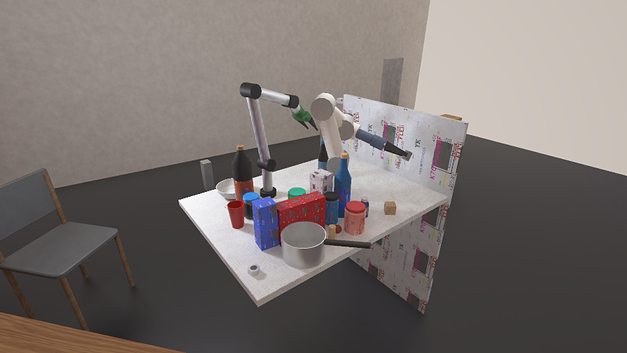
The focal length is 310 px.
Could you estimate how far the nut seen at (253,267) is from the camera? 1.13 m.
distance from camera to pixel (332,221)? 1.38 m.
What's the distance to the jar seen at (331,207) from the camera position? 1.34 m.
What's the distance to pixel (356,148) from the camera position? 2.08 m.
Distance of pixel (258,225) from the lens? 1.19 m.
What depth would a depth sensor at the camera report for the bottle seen at (343,185)? 1.37 m.
What depth would a depth sensor at the camera report for pixel (437,146)? 1.60 m.
